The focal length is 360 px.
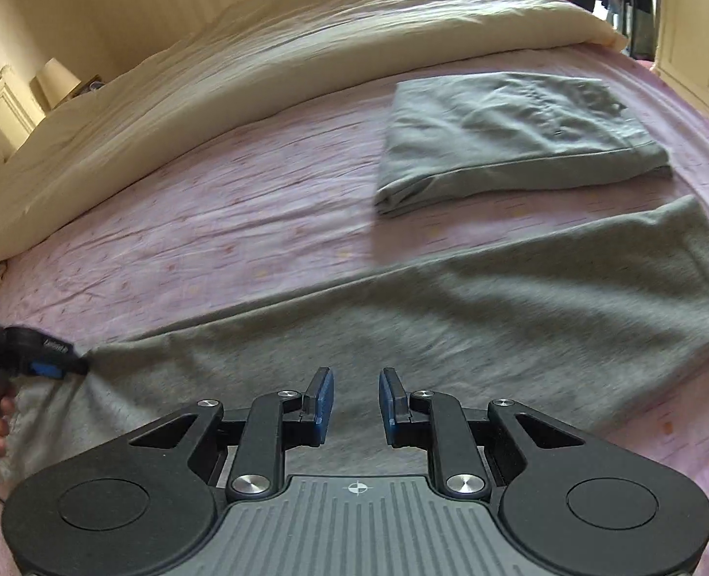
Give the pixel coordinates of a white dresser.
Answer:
[702, 42]

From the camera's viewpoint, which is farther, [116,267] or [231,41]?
[231,41]

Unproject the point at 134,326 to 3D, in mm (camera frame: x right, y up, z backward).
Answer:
(-250, -43, -358)

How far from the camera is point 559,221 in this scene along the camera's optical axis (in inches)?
11.04

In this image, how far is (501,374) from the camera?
0.228 m

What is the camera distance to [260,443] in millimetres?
70

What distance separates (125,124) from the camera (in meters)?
0.659

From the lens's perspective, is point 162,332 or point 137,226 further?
point 137,226

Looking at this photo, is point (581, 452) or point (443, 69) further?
point (443, 69)

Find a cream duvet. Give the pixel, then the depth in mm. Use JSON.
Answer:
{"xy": [263, 66], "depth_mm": 528}

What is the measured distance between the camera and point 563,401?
0.205 m

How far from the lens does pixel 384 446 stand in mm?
223

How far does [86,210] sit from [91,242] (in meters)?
0.159

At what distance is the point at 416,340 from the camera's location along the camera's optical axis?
260 mm

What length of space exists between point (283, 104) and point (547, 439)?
23.53 inches

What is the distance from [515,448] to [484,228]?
0.860ft

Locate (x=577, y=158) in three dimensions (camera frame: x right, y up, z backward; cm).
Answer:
(21.3, 12.5, -28.5)

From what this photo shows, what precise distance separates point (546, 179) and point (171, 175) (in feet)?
1.827

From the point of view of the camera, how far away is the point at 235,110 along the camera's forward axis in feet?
1.752
